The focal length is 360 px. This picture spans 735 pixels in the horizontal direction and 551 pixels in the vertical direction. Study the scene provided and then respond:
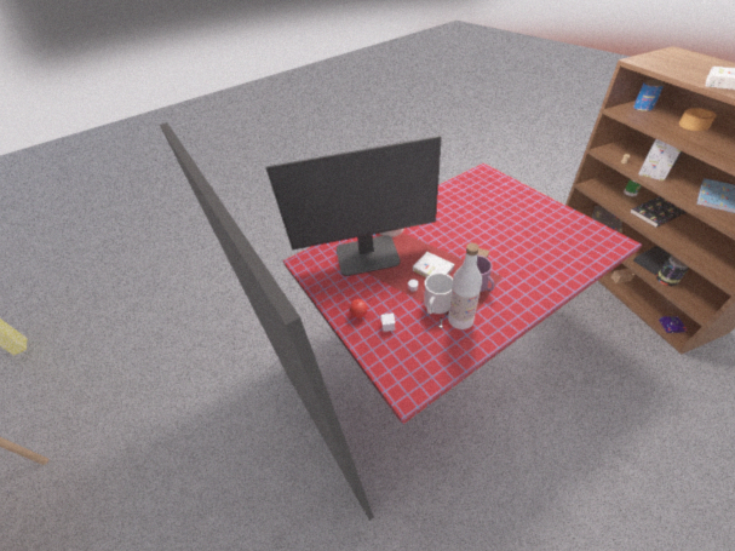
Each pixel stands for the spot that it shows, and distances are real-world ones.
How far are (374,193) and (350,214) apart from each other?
0.109 meters

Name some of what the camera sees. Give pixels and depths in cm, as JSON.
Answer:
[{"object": "bottle", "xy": [465, 291], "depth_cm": 97.4}, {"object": "mug", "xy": [437, 299], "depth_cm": 109.8}, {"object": "monitor", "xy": [359, 200], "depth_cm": 116.7}, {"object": "box", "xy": [432, 265], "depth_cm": 125.9}]

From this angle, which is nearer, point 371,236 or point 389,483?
point 371,236

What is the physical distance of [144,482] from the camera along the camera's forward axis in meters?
1.502

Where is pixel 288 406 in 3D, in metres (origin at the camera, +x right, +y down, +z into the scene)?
(-0.358, 0.596, 1.670)

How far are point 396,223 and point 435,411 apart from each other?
863 millimetres

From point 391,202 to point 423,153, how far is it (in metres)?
0.189

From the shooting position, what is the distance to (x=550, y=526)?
1.284 metres

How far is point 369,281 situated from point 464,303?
36.9 centimetres

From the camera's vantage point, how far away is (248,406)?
168.7cm

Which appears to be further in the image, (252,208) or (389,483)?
(252,208)

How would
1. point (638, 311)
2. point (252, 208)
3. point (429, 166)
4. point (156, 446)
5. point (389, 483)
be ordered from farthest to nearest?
point (252, 208)
point (638, 311)
point (156, 446)
point (389, 483)
point (429, 166)

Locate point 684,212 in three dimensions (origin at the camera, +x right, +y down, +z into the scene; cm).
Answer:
(148.4, -29.6, 169.5)

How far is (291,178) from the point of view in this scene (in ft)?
3.502

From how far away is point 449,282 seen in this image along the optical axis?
113.7cm

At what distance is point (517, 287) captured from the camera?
1190mm

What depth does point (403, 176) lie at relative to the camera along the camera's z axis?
113.5cm

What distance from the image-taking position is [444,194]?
1577 millimetres
